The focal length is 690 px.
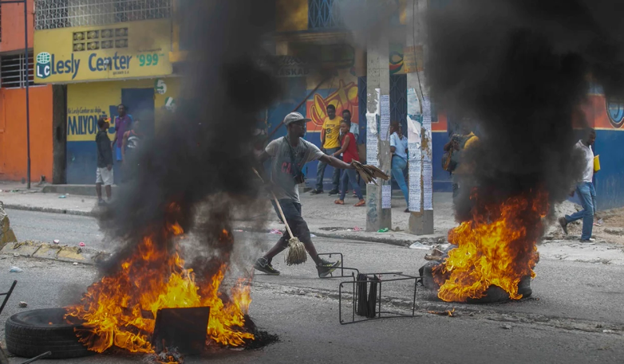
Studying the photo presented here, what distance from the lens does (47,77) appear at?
19.6 metres

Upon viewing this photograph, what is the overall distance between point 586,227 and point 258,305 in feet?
19.5

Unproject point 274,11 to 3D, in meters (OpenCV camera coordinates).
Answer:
(-0.29, -1.29, 5.22)

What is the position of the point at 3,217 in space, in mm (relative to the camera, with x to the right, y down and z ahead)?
(-3925, 457, 8797)

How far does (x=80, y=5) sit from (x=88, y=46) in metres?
5.70

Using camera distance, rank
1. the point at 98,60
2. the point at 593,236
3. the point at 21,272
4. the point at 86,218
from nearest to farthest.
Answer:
the point at 21,272 < the point at 593,236 < the point at 86,218 < the point at 98,60

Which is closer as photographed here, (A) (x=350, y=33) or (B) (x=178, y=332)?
(B) (x=178, y=332)

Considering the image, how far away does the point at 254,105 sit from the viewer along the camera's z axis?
5.38m

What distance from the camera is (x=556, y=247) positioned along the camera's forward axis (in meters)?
9.77

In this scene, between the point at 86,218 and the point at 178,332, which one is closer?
the point at 178,332

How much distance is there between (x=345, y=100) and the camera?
1523 centimetres

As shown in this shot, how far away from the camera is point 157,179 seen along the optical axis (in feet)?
15.8

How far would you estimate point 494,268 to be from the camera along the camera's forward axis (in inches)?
240

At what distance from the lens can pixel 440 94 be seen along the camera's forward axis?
22.5 ft

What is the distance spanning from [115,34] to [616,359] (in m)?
4.52

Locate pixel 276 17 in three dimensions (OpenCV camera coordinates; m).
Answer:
(-0.27, -1.25, 5.25)

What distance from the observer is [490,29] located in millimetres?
5941

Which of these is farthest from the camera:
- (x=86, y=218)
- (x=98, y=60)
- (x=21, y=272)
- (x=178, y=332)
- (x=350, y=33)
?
(x=98, y=60)

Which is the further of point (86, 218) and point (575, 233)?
point (86, 218)

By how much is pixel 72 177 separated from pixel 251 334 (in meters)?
16.5

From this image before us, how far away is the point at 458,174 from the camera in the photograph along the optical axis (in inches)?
301

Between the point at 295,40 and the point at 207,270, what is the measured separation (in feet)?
6.59

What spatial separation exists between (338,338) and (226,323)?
84cm
